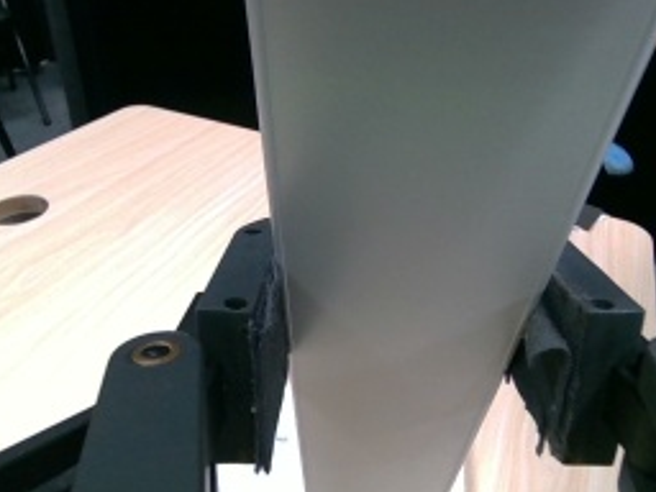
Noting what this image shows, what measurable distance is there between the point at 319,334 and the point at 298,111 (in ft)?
0.131

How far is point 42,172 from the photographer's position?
53.7 cm

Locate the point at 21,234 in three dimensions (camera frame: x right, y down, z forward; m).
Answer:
(-0.246, -0.009, 0.455)

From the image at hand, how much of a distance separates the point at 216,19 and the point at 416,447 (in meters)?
1.411

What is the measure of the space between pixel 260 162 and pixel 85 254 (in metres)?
0.204

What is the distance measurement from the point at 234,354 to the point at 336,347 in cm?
2.0

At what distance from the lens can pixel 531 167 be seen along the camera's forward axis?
0.065 m

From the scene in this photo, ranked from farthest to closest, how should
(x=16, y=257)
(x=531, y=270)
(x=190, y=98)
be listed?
(x=190, y=98), (x=16, y=257), (x=531, y=270)

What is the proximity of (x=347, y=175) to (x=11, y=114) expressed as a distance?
226.1 cm

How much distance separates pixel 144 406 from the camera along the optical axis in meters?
0.062

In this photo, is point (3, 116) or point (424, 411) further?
point (3, 116)

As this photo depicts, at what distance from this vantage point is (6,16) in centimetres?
172.0

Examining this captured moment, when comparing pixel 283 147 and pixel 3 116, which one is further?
pixel 3 116

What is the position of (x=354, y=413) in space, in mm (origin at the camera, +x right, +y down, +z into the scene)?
(5, 30, 100)

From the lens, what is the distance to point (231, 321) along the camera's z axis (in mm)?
76

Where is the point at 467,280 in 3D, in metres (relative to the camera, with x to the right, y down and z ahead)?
(0.020, 0.005, 0.078)

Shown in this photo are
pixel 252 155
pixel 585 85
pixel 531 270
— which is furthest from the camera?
pixel 252 155

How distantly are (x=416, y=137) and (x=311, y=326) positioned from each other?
4.0 cm

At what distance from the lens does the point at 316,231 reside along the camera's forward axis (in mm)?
77

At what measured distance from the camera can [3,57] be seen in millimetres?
2056

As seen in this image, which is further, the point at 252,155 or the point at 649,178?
the point at 649,178

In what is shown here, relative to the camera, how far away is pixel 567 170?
6.5cm

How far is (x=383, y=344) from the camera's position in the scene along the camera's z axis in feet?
0.288
